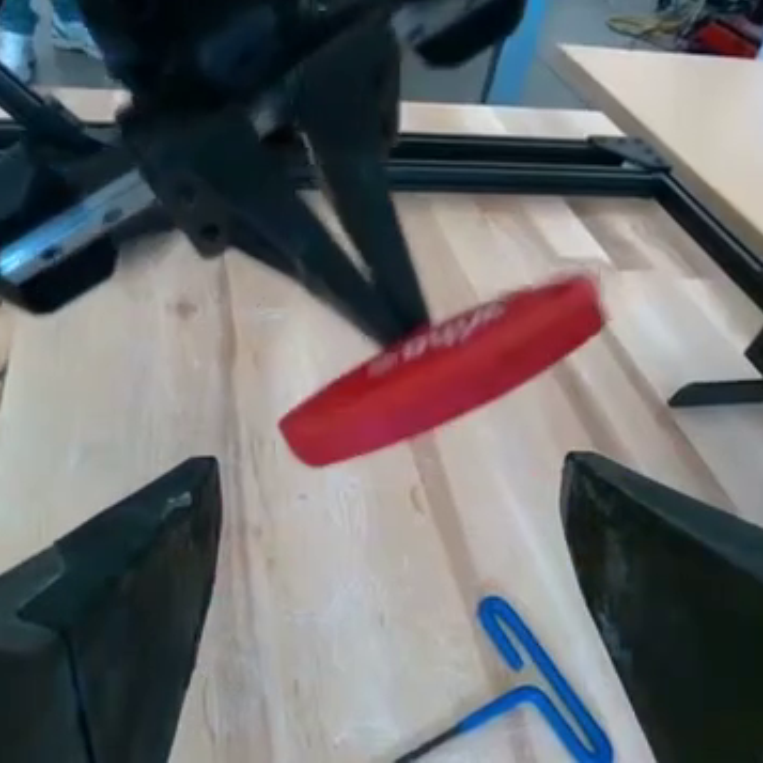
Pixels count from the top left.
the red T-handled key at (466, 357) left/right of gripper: right
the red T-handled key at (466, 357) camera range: 14.4 cm
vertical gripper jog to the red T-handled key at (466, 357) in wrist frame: 0.8 cm up
